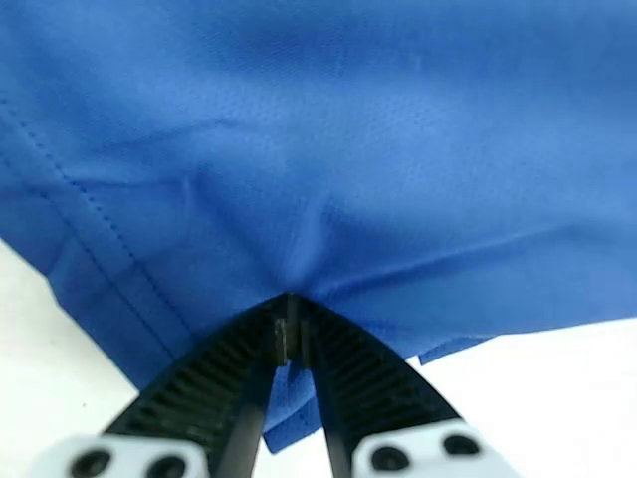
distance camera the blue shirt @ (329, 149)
4.6 in.
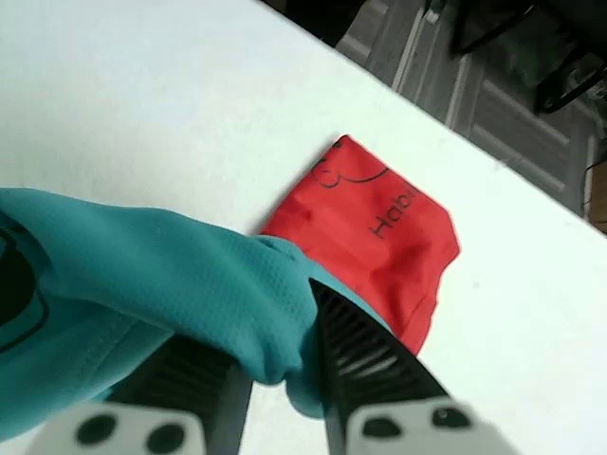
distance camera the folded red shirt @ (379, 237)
14.8 in.
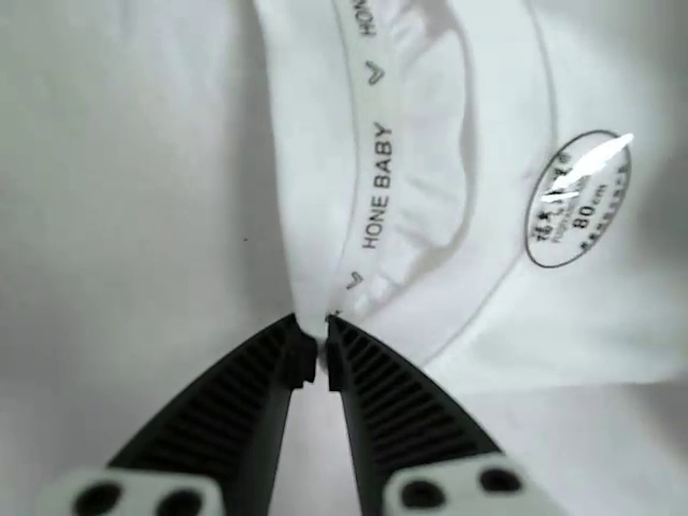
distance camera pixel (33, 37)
5.1 in.
